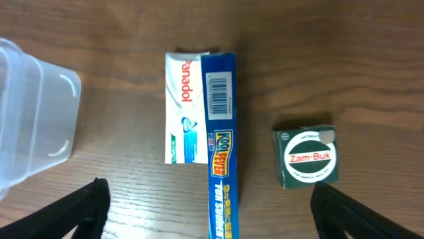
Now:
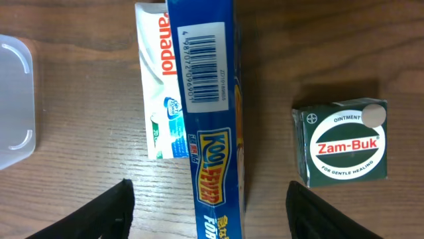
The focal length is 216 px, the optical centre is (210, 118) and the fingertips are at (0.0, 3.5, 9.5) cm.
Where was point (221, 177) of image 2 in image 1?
[226, 158]
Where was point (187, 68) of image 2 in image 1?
[210, 95]
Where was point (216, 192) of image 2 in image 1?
[223, 168]
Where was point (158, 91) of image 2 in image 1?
[177, 113]
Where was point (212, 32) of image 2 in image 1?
[225, 76]
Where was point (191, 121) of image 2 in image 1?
[210, 124]
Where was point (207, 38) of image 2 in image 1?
[221, 80]
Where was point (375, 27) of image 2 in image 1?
[325, 77]
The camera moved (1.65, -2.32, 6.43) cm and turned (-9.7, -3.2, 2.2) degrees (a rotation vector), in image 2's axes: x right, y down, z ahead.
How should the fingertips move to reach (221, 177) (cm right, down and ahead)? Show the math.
Same point in image 1: (226, 158)
Lens distortion: small
With the camera's turn undone = (226, 158) rotated by (9.7, 3.2, -2.2) degrees = (239, 120)
Disparity in y = 120 - 177 = -57 px
Pixels from centre = 120 - 118 = 2 px
Depth = (focal length * move down - pixels from centre * move ahead) / disparity = (216 * (-2.32) - 2 * 6.43) / (-57) = (-501.12 - 12.86) / (-57) = -513.98 / (-57) = 9.0 cm
Right of the camera = (x - centre x) * depth / focal length = (221 - 210) * 9.0 / 216 = 0.5 cm
Down from the camera = (y - centre y) * depth / focal length = (177 - 118) * 9.0 / 216 = 2.5 cm
From the fingertips = (right, down, depth) - fingertips = (0.5, 2.5, 9.0) - (0.0, 3.5, 9.5) = (0.5, -1.0, -0.5) cm
Would the fingertips close on that exact spot? maybe
